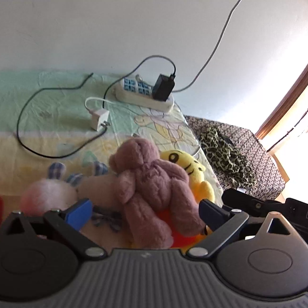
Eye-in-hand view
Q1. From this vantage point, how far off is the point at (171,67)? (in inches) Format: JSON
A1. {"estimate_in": 23}

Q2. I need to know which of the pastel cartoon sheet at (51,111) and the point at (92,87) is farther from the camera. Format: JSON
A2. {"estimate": "point at (92,87)"}

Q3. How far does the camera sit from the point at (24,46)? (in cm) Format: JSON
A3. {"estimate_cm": 33}

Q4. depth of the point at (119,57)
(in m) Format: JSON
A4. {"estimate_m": 0.49}

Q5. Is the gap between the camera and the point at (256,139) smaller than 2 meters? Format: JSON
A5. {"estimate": true}

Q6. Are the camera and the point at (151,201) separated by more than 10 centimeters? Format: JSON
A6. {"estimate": true}

